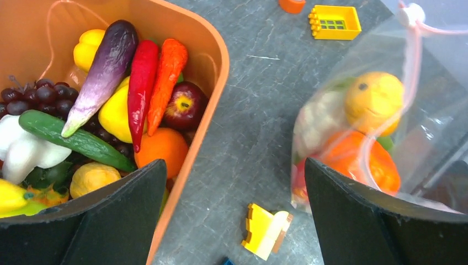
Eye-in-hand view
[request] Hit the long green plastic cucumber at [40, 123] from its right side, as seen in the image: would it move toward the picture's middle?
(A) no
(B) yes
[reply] (A)
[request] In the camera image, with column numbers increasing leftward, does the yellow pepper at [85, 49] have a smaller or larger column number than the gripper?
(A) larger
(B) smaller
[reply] (A)
